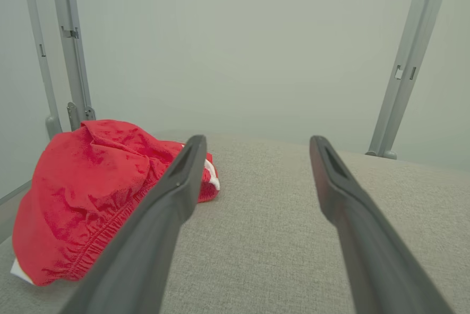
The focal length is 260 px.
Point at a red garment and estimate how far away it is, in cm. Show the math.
Location: (103, 163)
Edge pixels: (21, 267), (132, 124)
Size in pixels = √((132 − 21)² + (267 − 124)²) = 181 px
Physical size ≈ 18.6 cm
Depth = focal length × physical size / size in pixels = 260 × 18.6 / 181 = 26.7 cm
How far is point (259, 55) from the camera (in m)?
0.757
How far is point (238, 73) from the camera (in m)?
0.789
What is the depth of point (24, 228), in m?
0.230
